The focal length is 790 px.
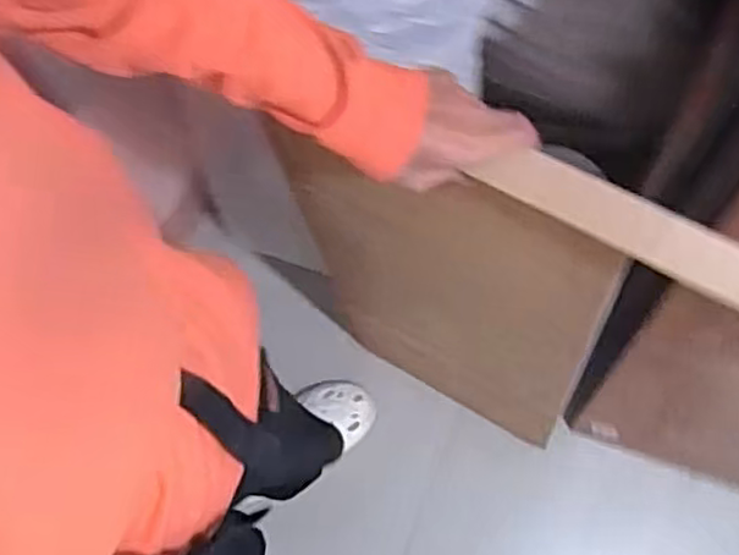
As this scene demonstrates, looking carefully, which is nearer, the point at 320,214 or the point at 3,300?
the point at 3,300

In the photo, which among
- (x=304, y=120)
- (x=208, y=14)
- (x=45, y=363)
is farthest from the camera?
(x=304, y=120)

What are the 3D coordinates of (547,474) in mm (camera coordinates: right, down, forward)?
(319, 351, 1383)

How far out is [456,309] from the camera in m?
0.894

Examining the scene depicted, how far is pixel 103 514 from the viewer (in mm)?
425

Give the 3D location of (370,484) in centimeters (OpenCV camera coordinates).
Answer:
(0.5, 37.2, 142.4)

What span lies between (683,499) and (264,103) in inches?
45.24

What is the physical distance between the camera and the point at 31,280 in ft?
1.093

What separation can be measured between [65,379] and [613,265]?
383 mm

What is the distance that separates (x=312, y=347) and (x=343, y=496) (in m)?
0.272

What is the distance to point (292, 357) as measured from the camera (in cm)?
140.6

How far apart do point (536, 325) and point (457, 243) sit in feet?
0.465

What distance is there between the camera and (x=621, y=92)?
1.069 metres

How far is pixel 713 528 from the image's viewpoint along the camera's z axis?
4.246 feet

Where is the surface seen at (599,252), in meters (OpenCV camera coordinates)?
(0.169, -0.018, 0.566)

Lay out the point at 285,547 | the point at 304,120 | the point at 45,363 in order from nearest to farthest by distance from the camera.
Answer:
the point at 45,363, the point at 304,120, the point at 285,547

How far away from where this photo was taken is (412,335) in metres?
1.071

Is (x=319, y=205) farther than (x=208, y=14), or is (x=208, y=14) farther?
(x=319, y=205)

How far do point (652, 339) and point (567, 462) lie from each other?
466mm

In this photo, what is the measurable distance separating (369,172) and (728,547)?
1093mm

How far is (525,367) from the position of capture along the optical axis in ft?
3.070

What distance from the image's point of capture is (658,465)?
133.9cm

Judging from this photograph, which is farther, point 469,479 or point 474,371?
point 469,479
